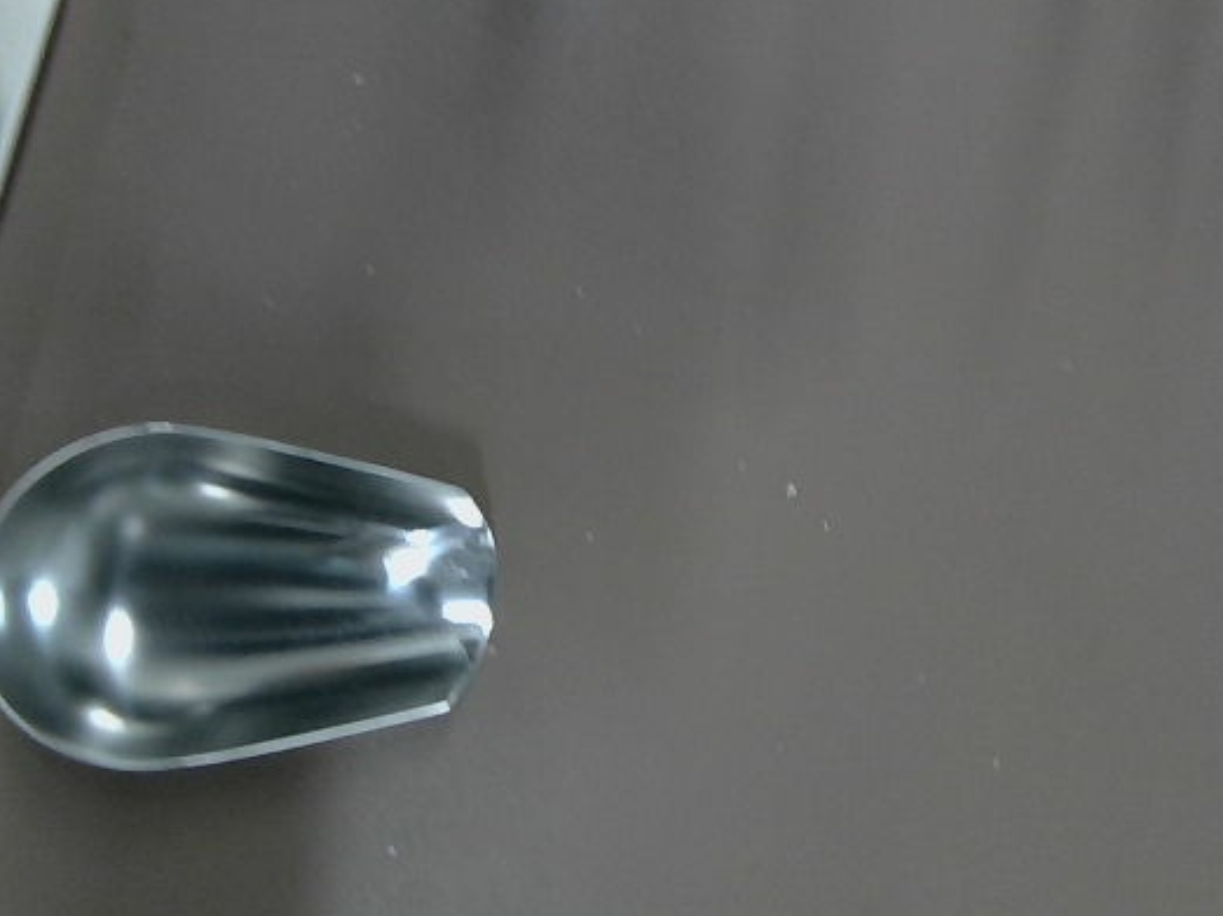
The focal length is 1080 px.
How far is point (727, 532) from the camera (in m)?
0.369
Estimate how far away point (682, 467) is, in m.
0.368
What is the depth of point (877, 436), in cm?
37.7
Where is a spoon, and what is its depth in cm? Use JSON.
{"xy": [181, 596], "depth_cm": 32.7}
